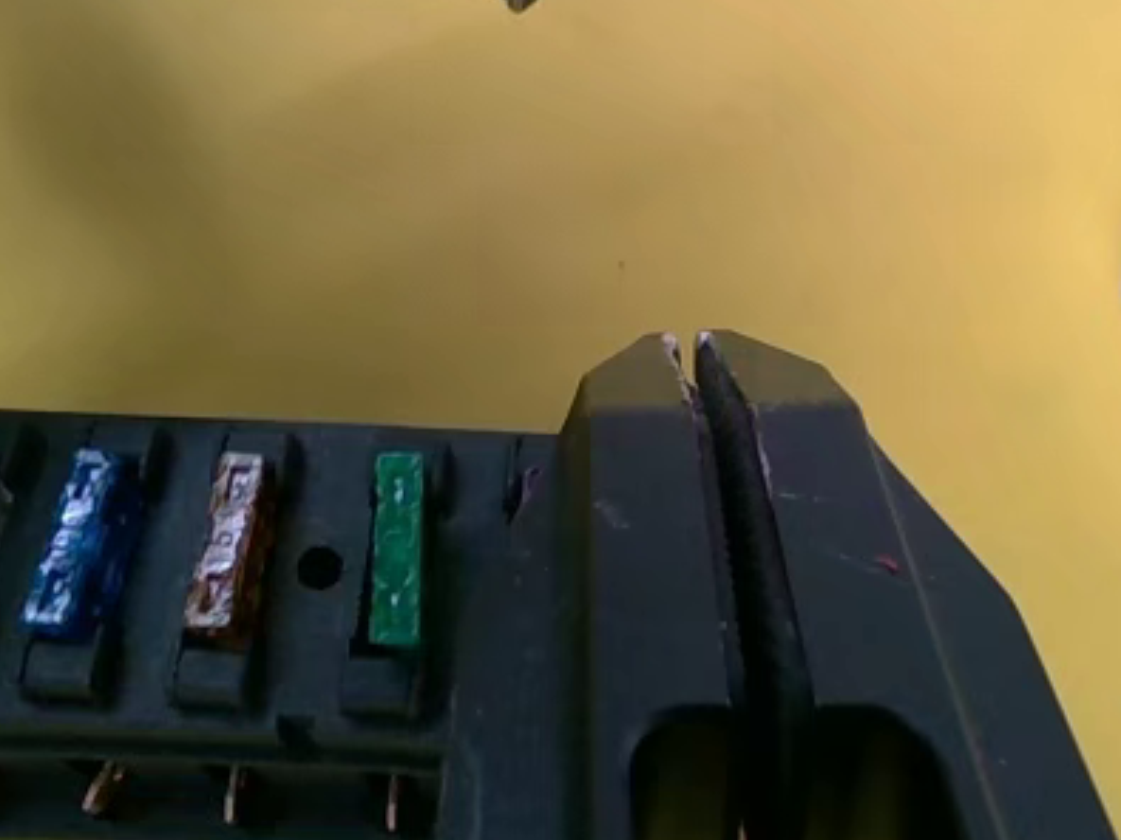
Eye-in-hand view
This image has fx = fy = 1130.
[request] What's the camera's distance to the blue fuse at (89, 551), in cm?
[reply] 11.9 centimetres
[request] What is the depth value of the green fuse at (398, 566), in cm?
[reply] 12.2 centimetres
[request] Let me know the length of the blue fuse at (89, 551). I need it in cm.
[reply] 2.0 centimetres
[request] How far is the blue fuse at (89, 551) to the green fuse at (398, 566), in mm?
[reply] 33 millimetres
